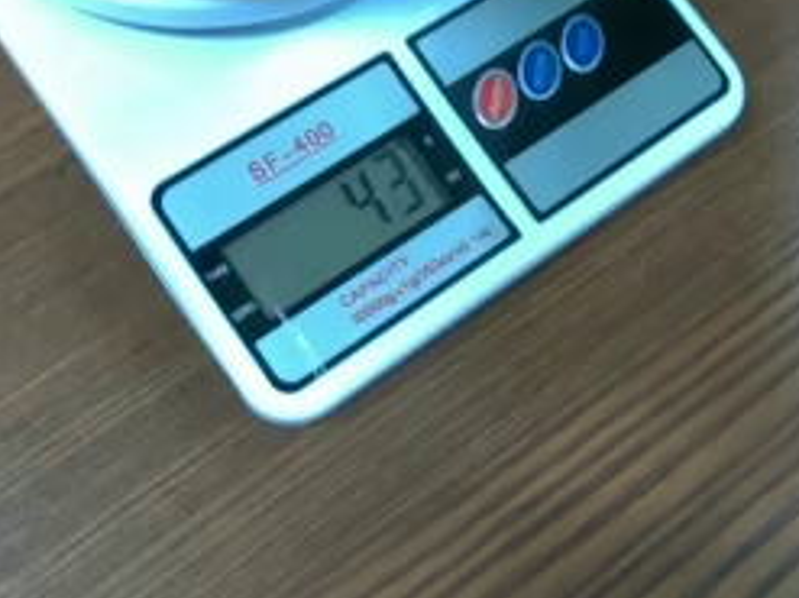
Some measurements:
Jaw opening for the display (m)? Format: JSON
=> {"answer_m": 0.020}
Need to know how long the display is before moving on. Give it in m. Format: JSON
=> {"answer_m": 0.050}
